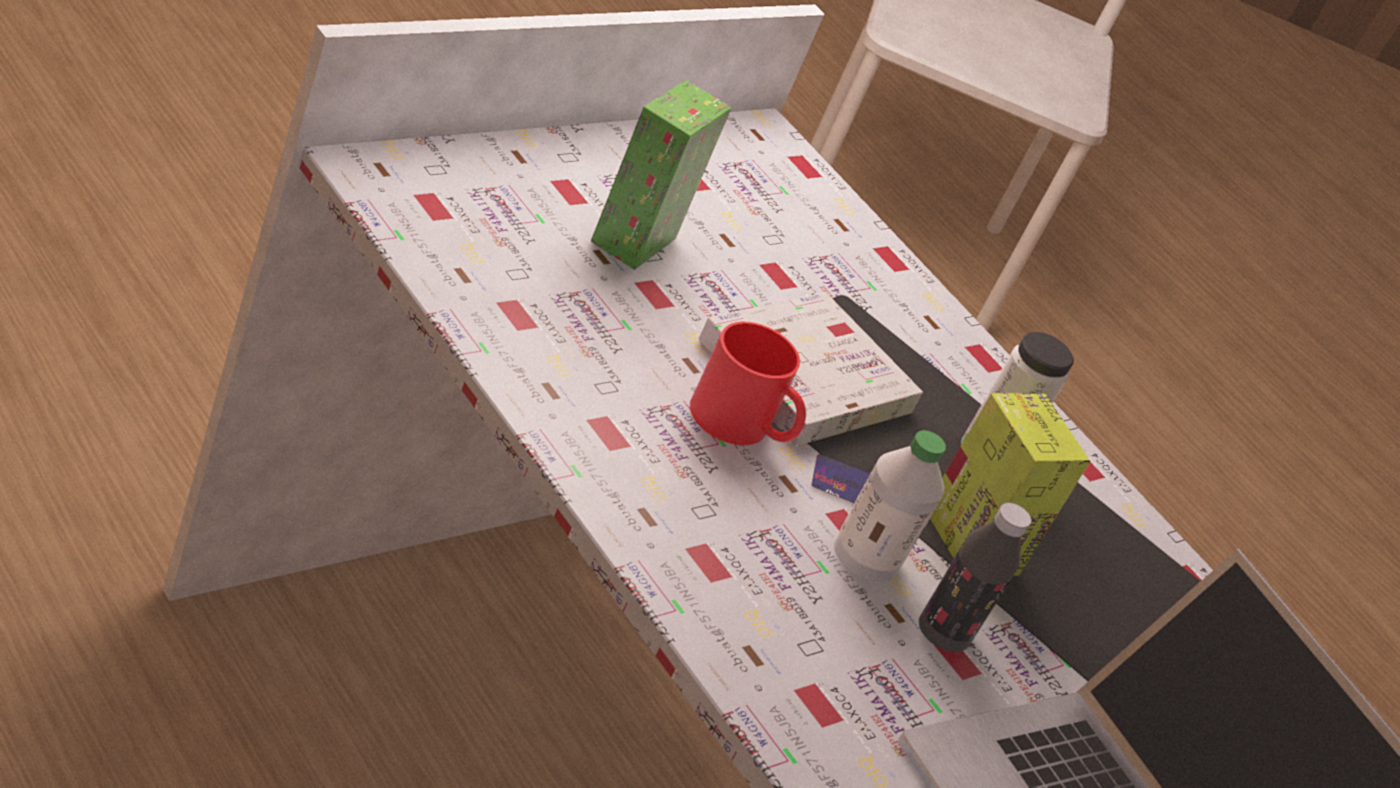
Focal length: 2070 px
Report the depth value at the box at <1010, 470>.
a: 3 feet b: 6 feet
b: 6 feet
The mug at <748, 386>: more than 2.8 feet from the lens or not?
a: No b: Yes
b: Yes
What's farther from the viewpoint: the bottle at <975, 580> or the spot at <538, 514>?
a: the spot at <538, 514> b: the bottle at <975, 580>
a: the spot at <538, 514>
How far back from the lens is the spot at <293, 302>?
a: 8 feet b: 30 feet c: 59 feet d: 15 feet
a: 8 feet
